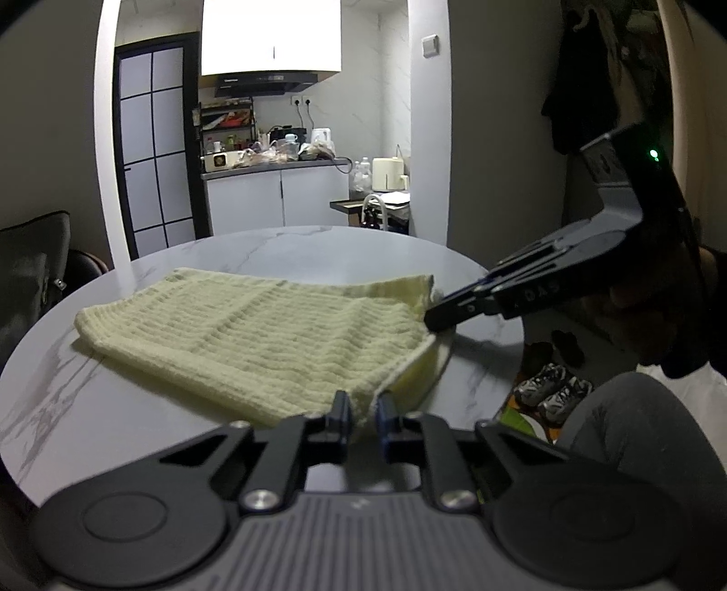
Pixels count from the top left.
Operator: Straight-line distance, the spot at pixel (171, 429) to the spot at pixel (201, 126), in cm? Return JSON.
Robot: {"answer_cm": 250.0}
Operator: Compare the depth of the spot at pixel (454, 277) and the spot at pixel (486, 131); which is closer to the camera? Return JSON.
Robot: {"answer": "spot at pixel (454, 277)"}
Operator: How far away from the viewer does the spot at pixel (201, 126) sit, in cm? Return JSON.
Robot: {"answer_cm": 191.5}
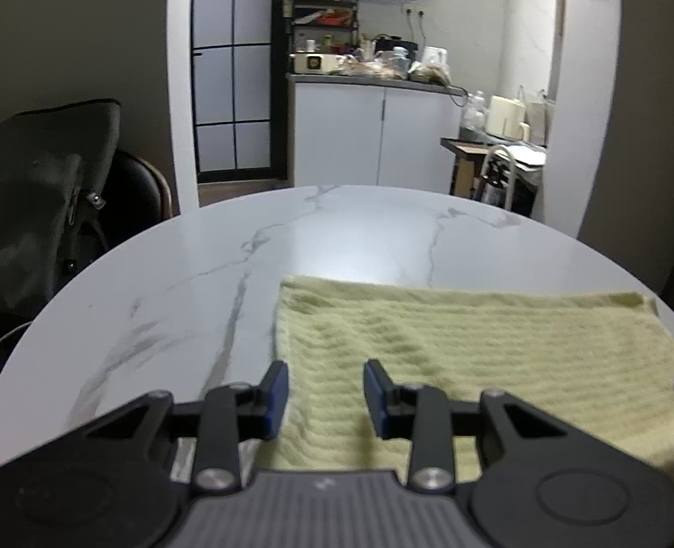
Operator: Straight-line distance, the spot at pixel (543, 142) to the spot at pixel (564, 189), in cm? Return JSON.
Robot: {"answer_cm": 104.7}
Operator: Compare the depth of the spot at pixel (543, 142) and the spot at pixel (396, 325); which is closer to the camera? Return JSON.
Robot: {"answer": "spot at pixel (396, 325)"}
Operator: How far away from the viewer does the spot at pixel (564, 189) sit, in cm? Return JSON.
Robot: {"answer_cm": 104.8}
